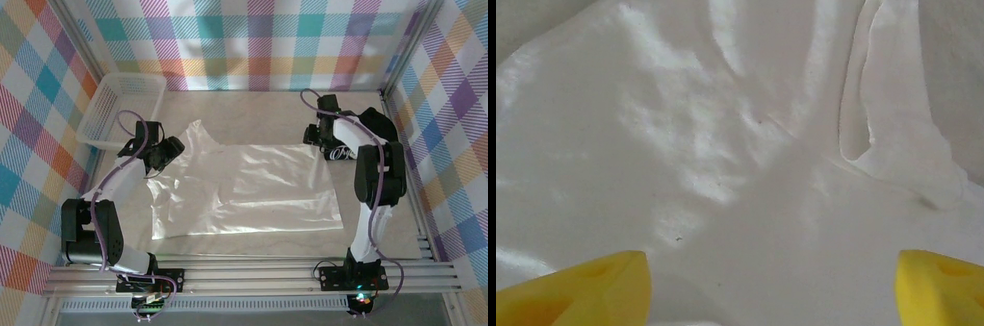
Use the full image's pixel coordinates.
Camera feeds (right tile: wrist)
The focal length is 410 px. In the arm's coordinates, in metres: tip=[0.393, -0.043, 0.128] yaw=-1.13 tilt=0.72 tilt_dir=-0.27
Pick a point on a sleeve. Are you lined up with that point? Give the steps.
Sleeve: pixel (889, 75)
Spot straight below the gripper: (654, 210)
Gap right in the image ≈ 0.141 m
Gap up in the image ≈ 0.071 m
Image right, in the arm's axes = (cos(yaw), sin(yaw)) = (cos(-1.13), sin(-1.13)) = (0.427, -0.904)
Image up, in the arm's axes = (-sin(yaw), cos(yaw)) = (0.904, 0.427)
Move = gap right * image right + gap up * image up = 0.141 * (0.427, -0.904) + 0.071 * (0.904, 0.427) = (0.124, -0.097) m
Target = tip + move = (0.393, -0.043) + (0.124, -0.097) = (0.517, -0.140) m
Distance to move = sqrt(0.124^2 + (-0.097)^2) = 0.157 m
Lined up (within 0.02 m)? 0.157 >= 0.02, so no
